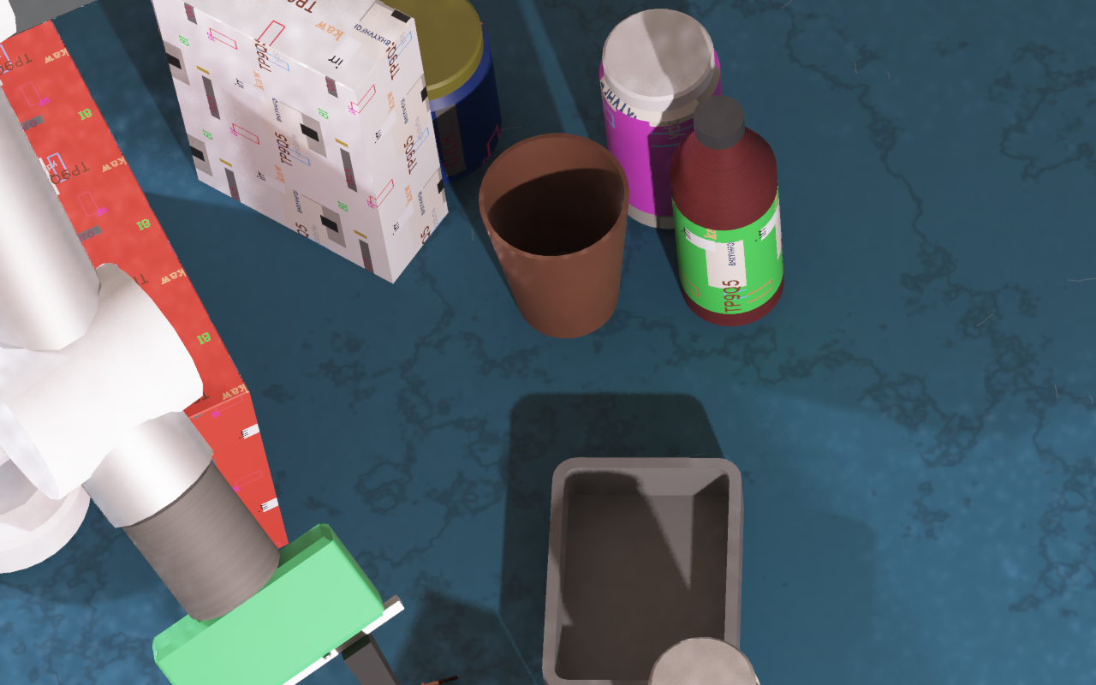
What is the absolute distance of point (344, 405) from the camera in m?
2.936

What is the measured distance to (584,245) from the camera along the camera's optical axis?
116.80 inches

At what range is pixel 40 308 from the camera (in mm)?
2366

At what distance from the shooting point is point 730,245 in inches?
112.70

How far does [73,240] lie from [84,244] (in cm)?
41.1

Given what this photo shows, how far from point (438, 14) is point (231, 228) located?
19.5 cm

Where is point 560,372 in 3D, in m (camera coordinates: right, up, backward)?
(0.008, -0.018, -2.936)

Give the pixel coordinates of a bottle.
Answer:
[727,217]

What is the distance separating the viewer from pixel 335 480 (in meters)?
2.909

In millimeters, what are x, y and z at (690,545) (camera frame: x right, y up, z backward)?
(86, -122, -2863)

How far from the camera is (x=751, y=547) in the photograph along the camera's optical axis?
2863 millimetres

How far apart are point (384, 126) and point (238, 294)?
18.9 cm

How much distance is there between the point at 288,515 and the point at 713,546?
26.1 cm

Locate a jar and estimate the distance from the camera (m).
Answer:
[654, 101], 2.859 m

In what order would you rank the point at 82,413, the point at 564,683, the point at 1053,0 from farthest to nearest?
the point at 1053,0
the point at 564,683
the point at 82,413

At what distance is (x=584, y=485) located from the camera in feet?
9.439

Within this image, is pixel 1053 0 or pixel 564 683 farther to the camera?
pixel 1053 0

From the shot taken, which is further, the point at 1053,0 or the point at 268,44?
the point at 1053,0

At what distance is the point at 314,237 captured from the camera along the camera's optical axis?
2993mm
